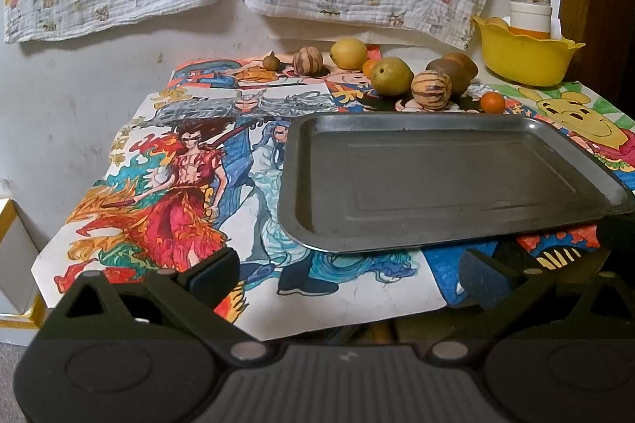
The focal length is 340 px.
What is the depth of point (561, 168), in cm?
30.4
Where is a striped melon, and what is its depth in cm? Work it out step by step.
Location: (432, 85)
Opposite edges: (411, 83), (450, 95)
Size in the image = √((450 - 411)² + (95 - 83)²) = 41 px
True size ≈ 5.1 cm
Depth = focal length · true size / size in the image = 340 · 5.1 / 41 = 42.3 cm
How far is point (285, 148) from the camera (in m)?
0.296
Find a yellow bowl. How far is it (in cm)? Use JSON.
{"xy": [522, 59], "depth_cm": 51.5}
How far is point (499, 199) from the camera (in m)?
0.264
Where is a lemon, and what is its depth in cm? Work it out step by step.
Location: (347, 52)
Opposite edges: (329, 53), (367, 54)
Size in the image = √((367 - 329)² + (54 - 53)²) = 38 px
True size ≈ 6.3 cm
Depth = focal length · true size / size in the image = 340 · 6.3 / 38 = 56.4 cm
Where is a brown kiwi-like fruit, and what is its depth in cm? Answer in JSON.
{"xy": [452, 69], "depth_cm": 44.5}
